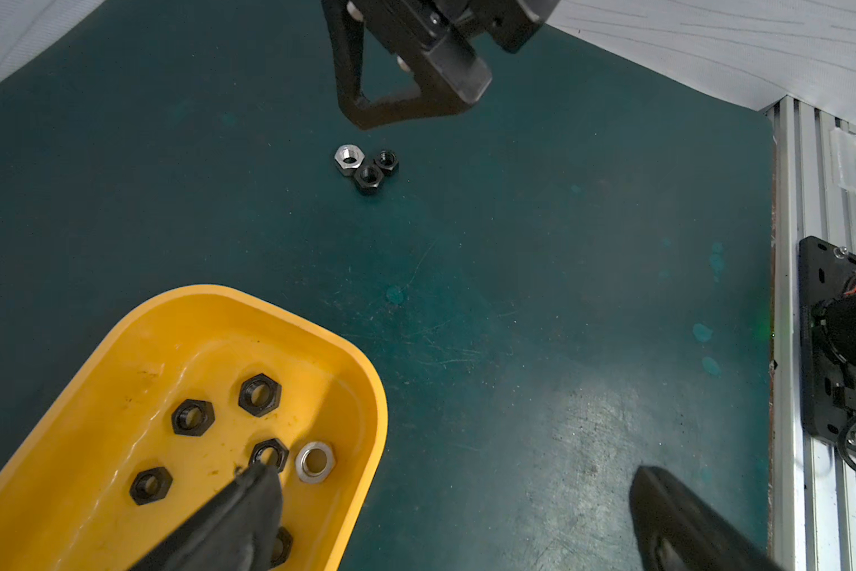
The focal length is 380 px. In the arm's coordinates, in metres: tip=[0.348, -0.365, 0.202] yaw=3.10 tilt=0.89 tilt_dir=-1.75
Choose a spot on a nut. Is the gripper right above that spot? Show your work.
Nut: at (258, 394)
Spot straight below the gripper: (411, 464)
Error right in the image ≈ -0.109 m
Error up in the image ≈ 0.042 m
Image right, in the arm's axes = (cos(yaw), sin(yaw)) = (cos(3.10), sin(3.10)) = (-0.999, 0.042)
Image up, in the arm's axes = (-sin(yaw), cos(yaw)) = (-0.042, -0.999)
Move = error right * image right + error up * image up = -0.109 * (-0.999, 0.042) + 0.042 * (-0.042, -0.999) = (0.107, -0.047) m
Goal = tip + move = (0.348, -0.365) + (0.107, -0.047) = (0.455, -0.412) m
Distance to move = sqrt(0.107^2 + (-0.047)^2) = 0.117 m
Lined up (within 0.02 m)? 0.117 >= 0.02, so no
